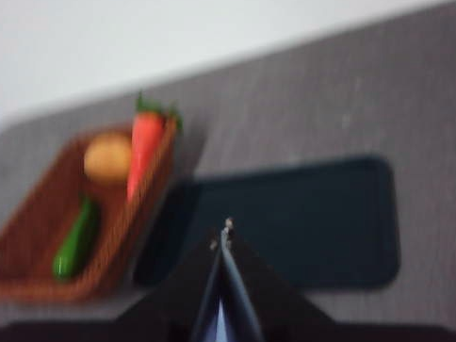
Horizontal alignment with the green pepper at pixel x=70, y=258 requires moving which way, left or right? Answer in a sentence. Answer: Compared with the jaws, the green pepper at pixel x=70, y=258 is off to the left.
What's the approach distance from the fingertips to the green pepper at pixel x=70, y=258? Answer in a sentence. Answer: The gripper's remaining advance to be level with the green pepper at pixel x=70, y=258 is 305 millimeters.
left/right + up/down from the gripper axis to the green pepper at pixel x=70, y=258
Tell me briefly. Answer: It's 172 millimeters left and 209 millimeters down.
